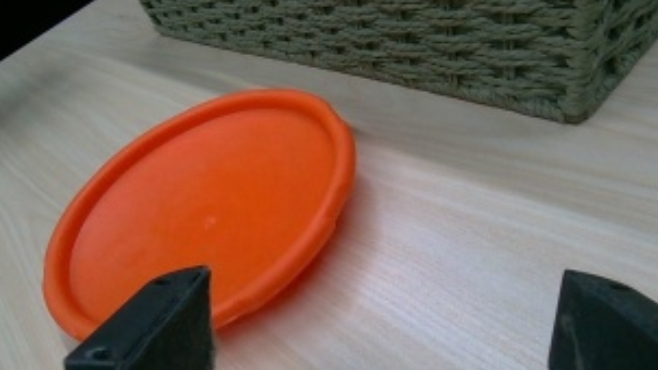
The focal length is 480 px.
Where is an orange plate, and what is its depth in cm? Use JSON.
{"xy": [218, 194], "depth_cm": 23.6}
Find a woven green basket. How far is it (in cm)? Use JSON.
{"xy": [532, 57], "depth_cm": 18.6}
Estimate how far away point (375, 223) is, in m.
0.197
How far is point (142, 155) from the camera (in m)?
0.269
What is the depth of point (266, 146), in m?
0.239
